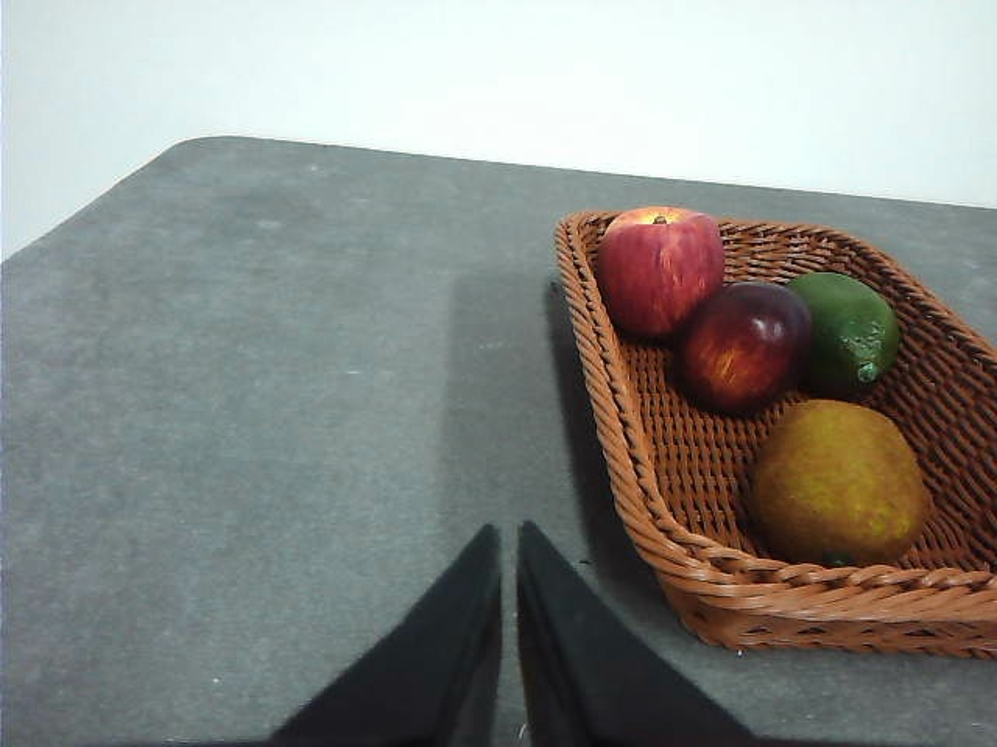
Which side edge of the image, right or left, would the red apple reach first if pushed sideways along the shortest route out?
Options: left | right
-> right
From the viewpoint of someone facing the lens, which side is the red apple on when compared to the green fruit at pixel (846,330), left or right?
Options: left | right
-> right
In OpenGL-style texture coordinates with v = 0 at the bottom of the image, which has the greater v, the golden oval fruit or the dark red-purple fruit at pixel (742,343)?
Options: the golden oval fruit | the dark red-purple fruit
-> the dark red-purple fruit
